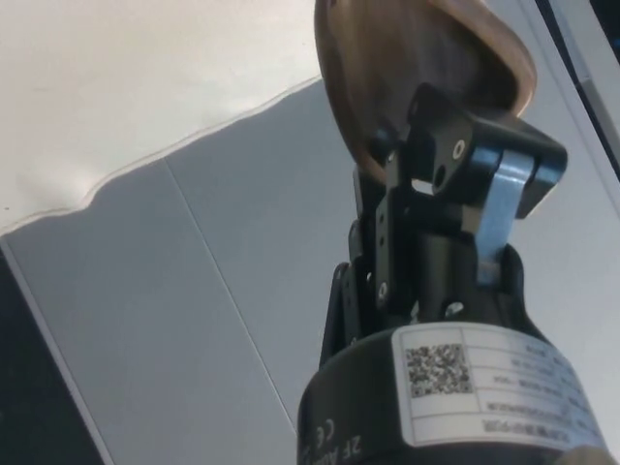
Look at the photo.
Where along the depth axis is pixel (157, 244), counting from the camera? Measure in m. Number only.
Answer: 1.25
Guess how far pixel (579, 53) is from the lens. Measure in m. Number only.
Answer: 1.31
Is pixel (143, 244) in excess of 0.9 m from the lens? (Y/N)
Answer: Y
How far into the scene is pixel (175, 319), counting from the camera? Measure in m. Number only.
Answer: 1.25
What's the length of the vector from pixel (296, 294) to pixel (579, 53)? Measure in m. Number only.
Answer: 0.81
